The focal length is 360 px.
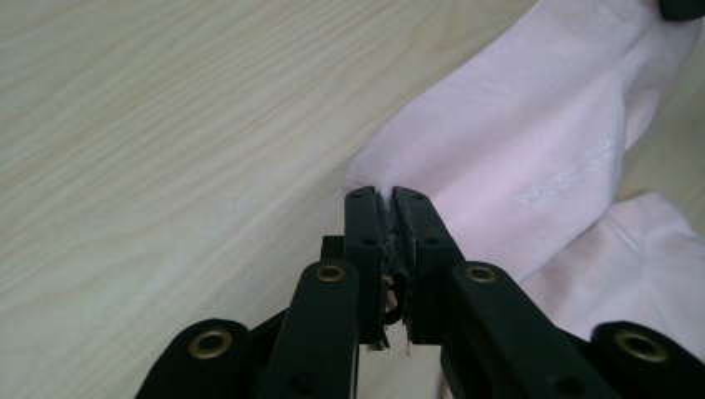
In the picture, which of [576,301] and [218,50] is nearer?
[576,301]

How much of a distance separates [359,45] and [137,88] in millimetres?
136

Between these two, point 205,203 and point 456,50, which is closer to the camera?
point 205,203

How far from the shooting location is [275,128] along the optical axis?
0.655 feet

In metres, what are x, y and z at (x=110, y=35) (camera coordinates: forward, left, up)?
(0.219, 0.148, 0.101)

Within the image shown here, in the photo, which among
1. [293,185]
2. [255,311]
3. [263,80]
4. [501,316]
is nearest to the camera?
[501,316]

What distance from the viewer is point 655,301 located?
166 mm

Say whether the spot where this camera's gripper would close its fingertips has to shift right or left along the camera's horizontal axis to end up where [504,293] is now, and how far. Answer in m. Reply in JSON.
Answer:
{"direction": "right", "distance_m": 0.018}

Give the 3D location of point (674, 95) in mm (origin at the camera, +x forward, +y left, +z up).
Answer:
(236, -212, 69)

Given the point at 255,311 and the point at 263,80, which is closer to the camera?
the point at 255,311

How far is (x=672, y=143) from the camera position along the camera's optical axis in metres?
0.218

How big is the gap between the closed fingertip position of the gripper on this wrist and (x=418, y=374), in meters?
0.079

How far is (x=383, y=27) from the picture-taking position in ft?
0.794

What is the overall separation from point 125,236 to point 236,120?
0.081 meters

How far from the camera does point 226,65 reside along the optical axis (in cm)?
21.7

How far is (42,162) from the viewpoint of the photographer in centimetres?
18.0

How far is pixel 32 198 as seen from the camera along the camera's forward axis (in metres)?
0.171

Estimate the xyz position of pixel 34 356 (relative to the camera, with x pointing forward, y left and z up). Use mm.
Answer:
(144, 128, -63)

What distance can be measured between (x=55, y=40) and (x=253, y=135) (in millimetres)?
138

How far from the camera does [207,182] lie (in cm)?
18.3

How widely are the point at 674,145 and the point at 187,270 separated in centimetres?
28.3

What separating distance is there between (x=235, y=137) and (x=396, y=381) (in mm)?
144

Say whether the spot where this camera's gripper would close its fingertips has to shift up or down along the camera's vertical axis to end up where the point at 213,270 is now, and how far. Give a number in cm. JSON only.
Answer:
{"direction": "down", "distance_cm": 2.5}

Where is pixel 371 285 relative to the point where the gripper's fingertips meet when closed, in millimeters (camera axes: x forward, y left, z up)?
(-32, 5, -12)

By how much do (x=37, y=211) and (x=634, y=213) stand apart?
0.294 m

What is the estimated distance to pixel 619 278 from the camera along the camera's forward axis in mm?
163

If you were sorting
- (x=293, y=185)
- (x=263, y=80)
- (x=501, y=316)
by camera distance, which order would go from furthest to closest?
(x=263, y=80)
(x=293, y=185)
(x=501, y=316)
